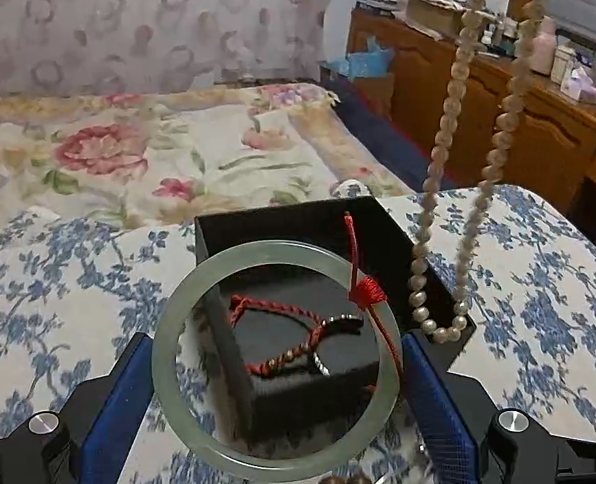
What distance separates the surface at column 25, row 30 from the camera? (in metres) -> 1.452 metres
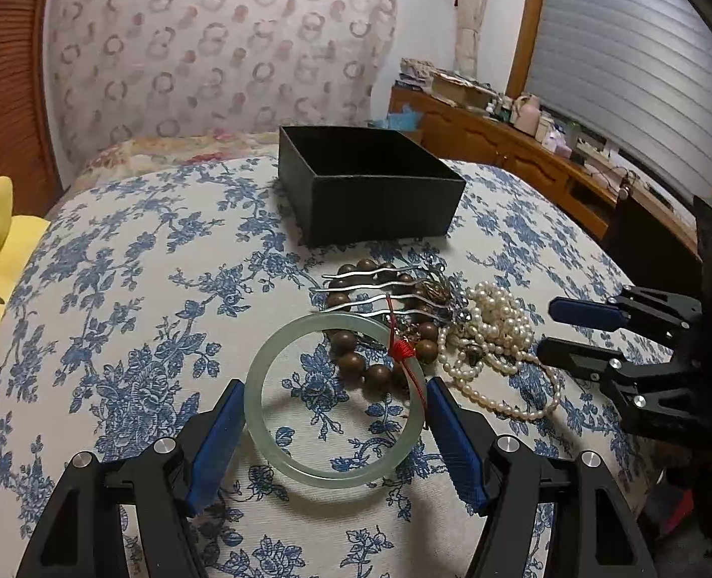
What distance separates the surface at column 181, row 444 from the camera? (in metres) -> 0.070 metres
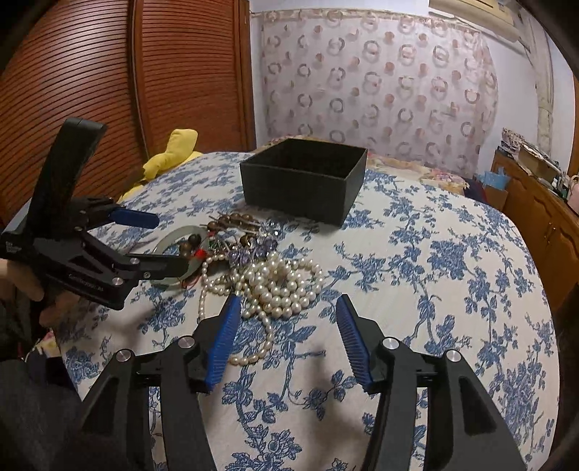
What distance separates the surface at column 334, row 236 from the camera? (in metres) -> 0.226 metres
